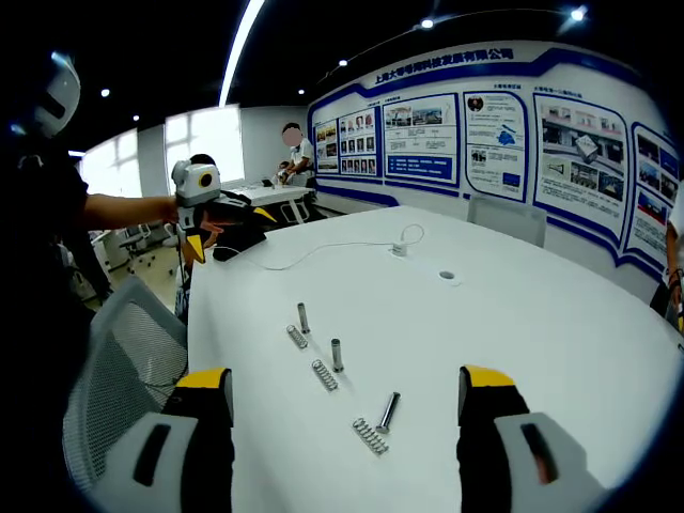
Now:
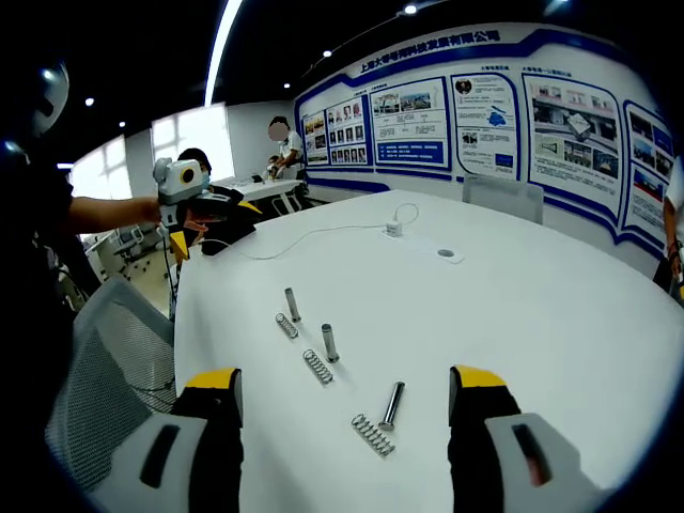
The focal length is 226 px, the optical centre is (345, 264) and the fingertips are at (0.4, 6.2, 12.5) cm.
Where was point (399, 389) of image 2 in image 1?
[395, 399]
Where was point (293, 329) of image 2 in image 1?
[303, 340]
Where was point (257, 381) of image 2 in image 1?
[266, 385]
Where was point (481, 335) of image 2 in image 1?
[474, 353]
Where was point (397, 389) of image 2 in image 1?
[393, 398]
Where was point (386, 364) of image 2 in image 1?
[385, 376]
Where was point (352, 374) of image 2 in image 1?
[354, 383]
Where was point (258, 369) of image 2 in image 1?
[267, 374]
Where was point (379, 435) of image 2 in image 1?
[376, 437]
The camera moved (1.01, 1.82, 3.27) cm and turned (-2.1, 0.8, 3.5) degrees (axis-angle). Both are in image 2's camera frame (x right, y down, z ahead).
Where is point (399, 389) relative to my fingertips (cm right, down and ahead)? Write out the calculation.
Match in image 1: (395, 399)
Lens distortion: too large to triangulate
Depth by eye ≈ 21.4 cm
Right of the camera ≈ 5.9 cm
Down from the camera ≈ 13.7 cm
Offset = (right, down, depth) − fingertips = (5.9, 13.7, 21.4) − (0.4, 6.2, 12.5) = (5.5, 7.5, 8.9) cm
Between the fingers? no
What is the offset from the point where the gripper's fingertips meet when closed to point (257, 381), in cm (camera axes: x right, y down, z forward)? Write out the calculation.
Match in image 1: (266, 385)
Lens distortion: too large to triangulate
Depth by eye ≈ 24.2 cm
Right of the camera ≈ -11.3 cm
Down from the camera ≈ 14.8 cm
Offset = (right, down, depth) − fingertips = (-11.3, 14.8, 24.2) − (0.4, 6.2, 12.5) = (-11.7, 8.6, 11.7) cm
Between the fingers? no
